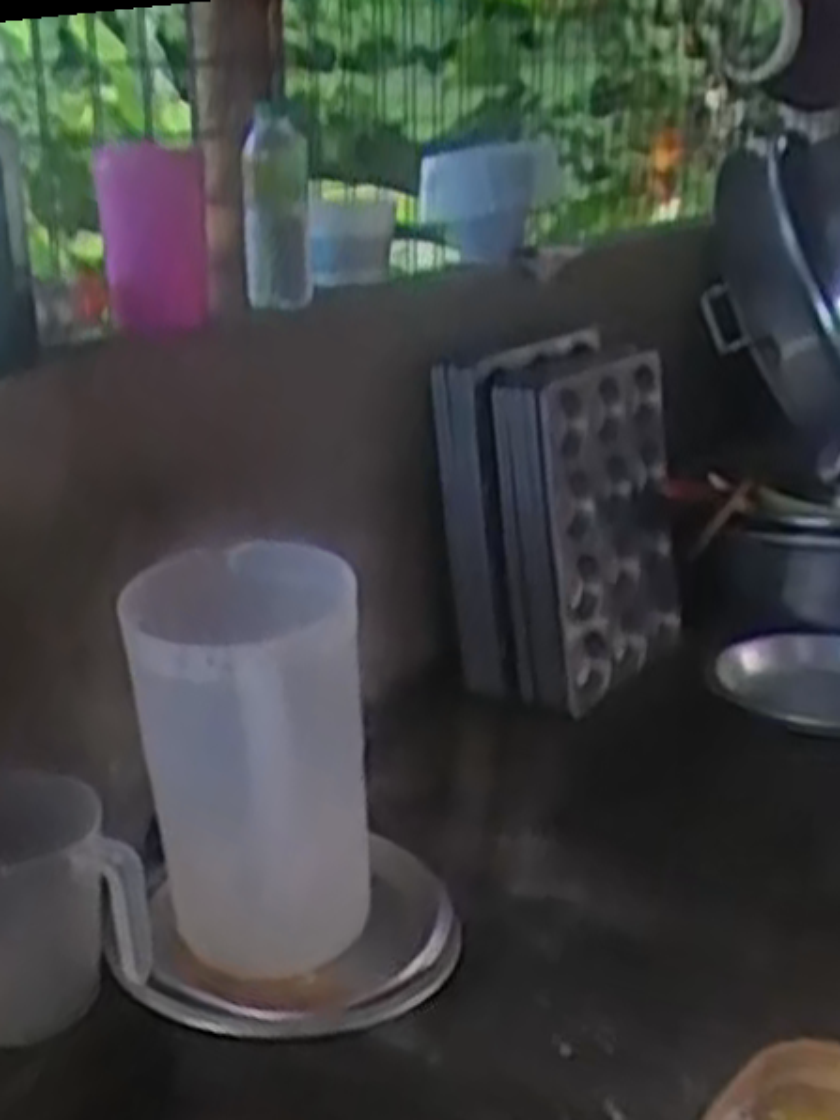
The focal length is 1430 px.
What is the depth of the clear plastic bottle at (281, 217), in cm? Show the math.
Opposite edges: (273, 101), (278, 309)
Actual size ≈ 18.0 cm
Size in pixels = √((278 − 273)² + (309 − 101)²) = 208 px
Depth = focal length × actual size ÷ size in pixels = 1430 × 18.0 ÷ 208 = 123.8 cm
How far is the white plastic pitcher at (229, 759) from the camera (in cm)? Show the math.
Opposite edges: (231, 544), (297, 978)
Actual size ≈ 28.6 cm
Size in pixels = √((297 − 231)² + (978 − 544)²) = 439 px
Depth = focal length × actual size ÷ size in pixels = 1430 × 28.6 ÷ 439 = 93.2 cm
